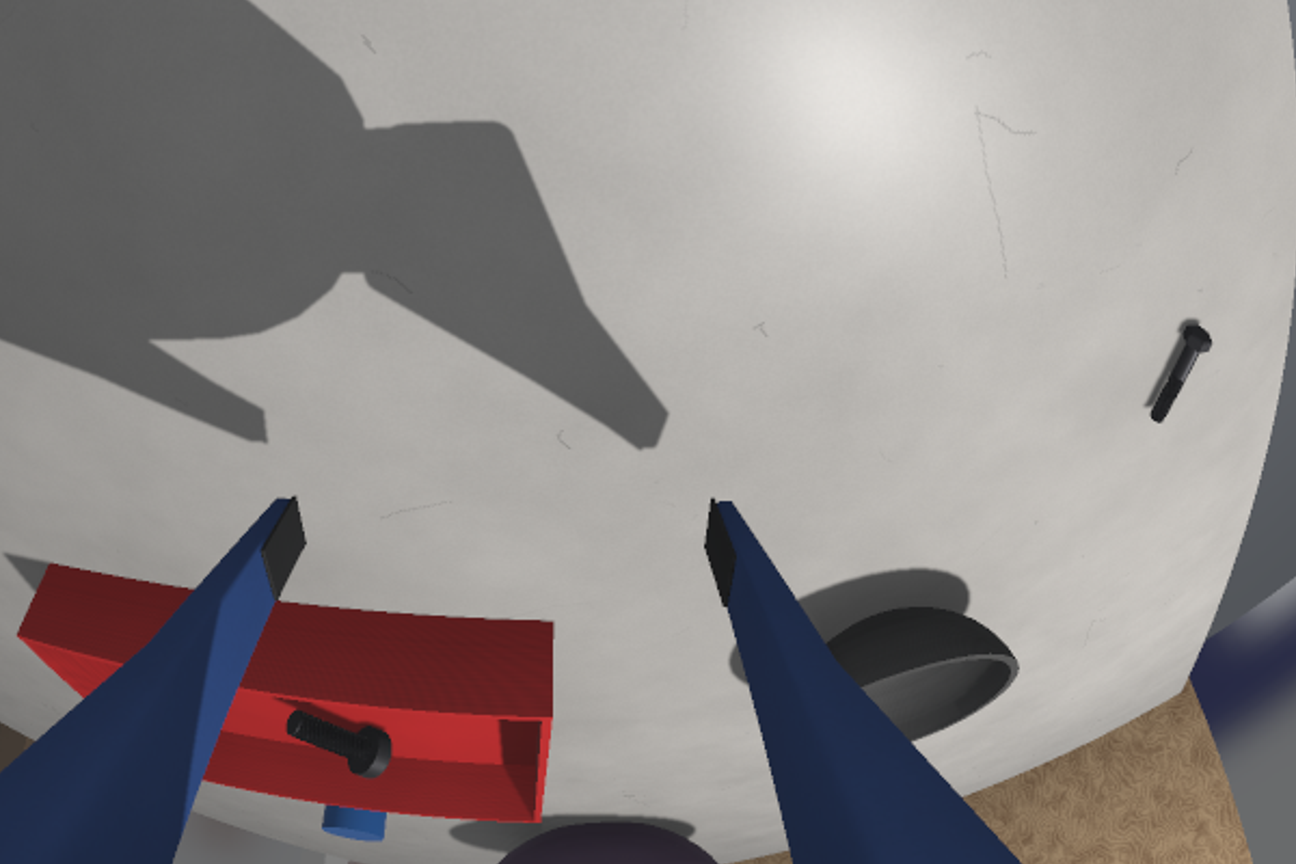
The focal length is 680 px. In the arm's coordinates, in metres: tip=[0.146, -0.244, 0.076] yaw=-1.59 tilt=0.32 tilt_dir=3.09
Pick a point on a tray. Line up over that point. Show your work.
Tray: pixel (340, 675)
Where the gripper would land: (506, 442)
Gap right in the picture ≈ -0.052 m
Gap up in the picture ≈ -0.076 m
Picture right, in the arm's axes = (cos(yaw), sin(yaw)) = (cos(-1.59), sin(-1.59)) = (-0.019, -1.000)
Picture up, in the arm's axes = (-sin(yaw), cos(yaw)) = (1.000, -0.019)
Move = gap right * picture right + gap up * picture up = -0.052 * (-0.019, -1.000) + (-0.076) * (1.000, -0.019) = (-0.075, 0.053) m
Goal = tip + move = (0.146, -0.244) + (-0.075, 0.053) = (0.071, -0.191) m
Distance to move = sqrt((-0.075)^2 + 0.053^2) = 0.092 m
Lined up already (within 0.02 m)? 0.092 >= 0.02, so no
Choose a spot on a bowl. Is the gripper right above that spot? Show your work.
Bowl: pixel (916, 649)
Where the gripper would land: (506, 442)
Gap right in the picture ≈ 0.114 m
Gap up in the picture ≈ -0.063 m
Picture right, in the arm's axes = (cos(yaw), sin(yaw)) = (cos(-1.59), sin(-1.59)) = (-0.019, -1.000)
Picture up, in the arm's axes = (-sin(yaw), cos(yaw)) = (1.000, -0.019)
Move = gap right * picture right + gap up * picture up = 0.114 * (-0.019, -1.000) + (-0.063) * (1.000, -0.019) = (-0.065, -0.113) m
Goal = tip + move = (0.146, -0.244) + (-0.065, -0.113) = (0.081, -0.357) m
Distance to move = sqrt((-0.065)^2 + (-0.113)^2) = 0.130 m
Lined up (within 0.02 m)? 0.130 >= 0.02, so no
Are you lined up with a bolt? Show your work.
Bolt: pixel (1189, 353)
Where the gripper would land: (506, 442)
Gap right in the picture ≈ 0.173 m
Gap up in the picture ≈ 0.030 m
Picture right, in the arm's axes = (cos(yaw), sin(yaw)) = (cos(-1.59), sin(-1.59)) = (-0.019, -1.000)
Picture up, in the arm's axes = (-sin(yaw), cos(yaw)) = (1.000, -0.019)
Move = gap right * picture right + gap up * picture up = 0.173 * (-0.019, -1.000) + 0.030 * (1.000, -0.019) = (0.027, -0.174) m
Goal = tip + move = (0.146, -0.244) + (0.027, -0.174) = (0.173, -0.418) m
Distance to move = sqrt(0.027^2 + (-0.174)^2) = 0.176 m
Lined up (within 0.02 m)? 0.176 >= 0.02, so no
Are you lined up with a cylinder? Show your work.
Cylinder: pixel (355, 824)
Where the gripper would land: (506, 442)
Gap right in the picture ≈ -0.096 m
Gap up in the picture ≈ -0.269 m
Picture right, in the arm's axes = (cos(yaw), sin(yaw)) = (cos(-1.59), sin(-1.59)) = (-0.019, -1.000)
Picture up, in the arm's axes = (-sin(yaw), cos(yaw)) = (1.000, -0.019)
Move = gap right * picture right + gap up * picture up = -0.096 * (-0.019, -1.000) + (-0.269) * (1.000, -0.019) = (-0.267, 0.101) m
Goal = tip + move = (0.146, -0.244) + (-0.267, 0.101) = (-0.121, -0.143) m
Distance to move = sqrt((-0.267)^2 + 0.101^2) = 0.285 m
Lined up (within 0.02 m)? 0.285 >= 0.02, so no
